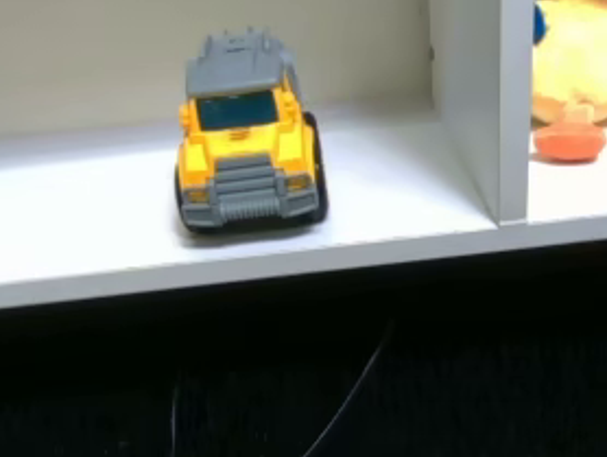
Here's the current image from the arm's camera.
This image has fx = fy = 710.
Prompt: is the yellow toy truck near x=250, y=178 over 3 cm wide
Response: Yes.

